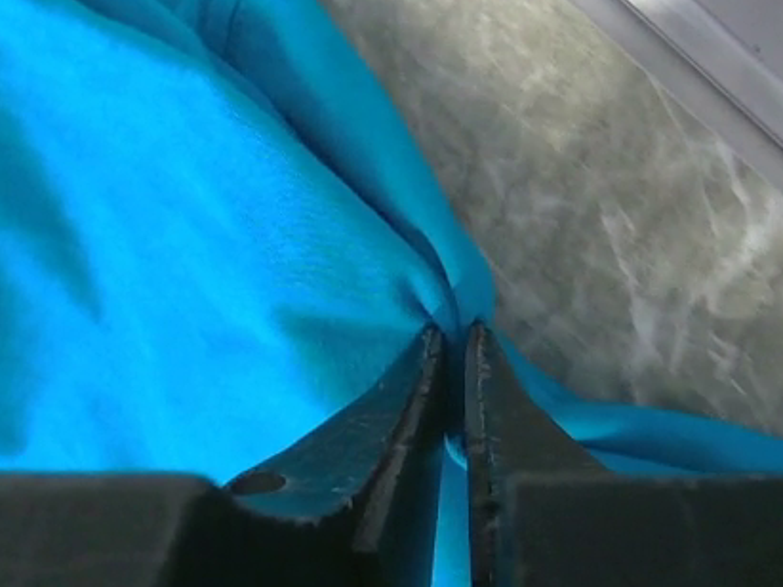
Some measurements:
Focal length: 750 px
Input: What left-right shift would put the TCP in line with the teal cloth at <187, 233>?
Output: Left: 5.7 centimetres
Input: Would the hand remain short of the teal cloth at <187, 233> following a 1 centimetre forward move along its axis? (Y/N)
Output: Y
